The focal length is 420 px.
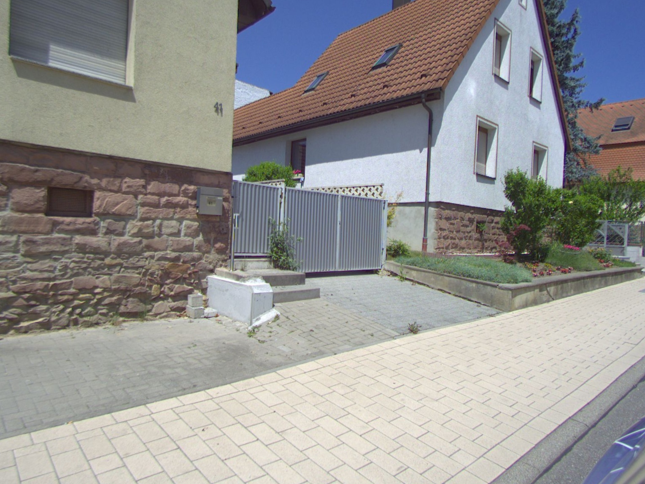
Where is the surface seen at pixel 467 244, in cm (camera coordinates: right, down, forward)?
(374, 7, 1122)

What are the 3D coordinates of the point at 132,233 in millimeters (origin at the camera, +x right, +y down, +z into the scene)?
(-2438, -110, 5211)

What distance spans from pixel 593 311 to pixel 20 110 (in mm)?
8821

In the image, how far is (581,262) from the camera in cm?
1113

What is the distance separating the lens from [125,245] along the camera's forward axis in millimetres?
5109

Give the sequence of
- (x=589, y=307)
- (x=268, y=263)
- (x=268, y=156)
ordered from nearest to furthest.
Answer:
1. (x=268, y=263)
2. (x=589, y=307)
3. (x=268, y=156)

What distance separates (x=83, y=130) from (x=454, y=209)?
28.3ft

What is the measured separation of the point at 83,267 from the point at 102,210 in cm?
70

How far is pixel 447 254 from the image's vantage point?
9341mm

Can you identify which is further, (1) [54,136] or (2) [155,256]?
(2) [155,256]

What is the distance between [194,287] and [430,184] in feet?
21.6

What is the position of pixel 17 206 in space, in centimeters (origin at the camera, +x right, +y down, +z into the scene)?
(-333, -37, 433)

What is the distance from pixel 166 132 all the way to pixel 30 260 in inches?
86.9

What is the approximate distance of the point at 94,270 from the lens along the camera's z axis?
16.2ft

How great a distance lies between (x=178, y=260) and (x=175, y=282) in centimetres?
29

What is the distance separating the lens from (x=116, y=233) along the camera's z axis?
16.7 feet

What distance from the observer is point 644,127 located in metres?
31.2

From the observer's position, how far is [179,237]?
5667mm

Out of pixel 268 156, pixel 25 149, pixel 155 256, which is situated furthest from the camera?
pixel 268 156

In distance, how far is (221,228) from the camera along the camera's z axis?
20.1 feet

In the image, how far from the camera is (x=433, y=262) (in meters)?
8.37

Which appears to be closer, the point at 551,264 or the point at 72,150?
the point at 72,150

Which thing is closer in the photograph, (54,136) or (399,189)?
(54,136)
